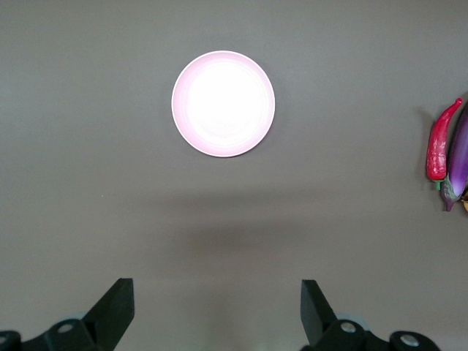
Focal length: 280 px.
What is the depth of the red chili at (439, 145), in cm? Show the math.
True size ~ 13.9 cm
Opposite edges: (432, 180), (448, 107)
Size in pixels = sqrt((448 - 432)**2 + (180 - 107)**2) = 75 px
Depth = focal length * true size / size in pixels = 280 * 13.9 / 75 = 51.9 cm
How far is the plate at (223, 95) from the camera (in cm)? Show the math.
True size ~ 20.4 cm
Opposite edges: (223, 50), (223, 156)
Size in pixels = 156 - 50 = 106 px
Depth = focal length * true size / size in pixels = 280 * 20.4 / 106 = 53.9 cm
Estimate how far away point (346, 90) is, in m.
0.56
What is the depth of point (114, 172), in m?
0.59
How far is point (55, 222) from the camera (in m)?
0.61
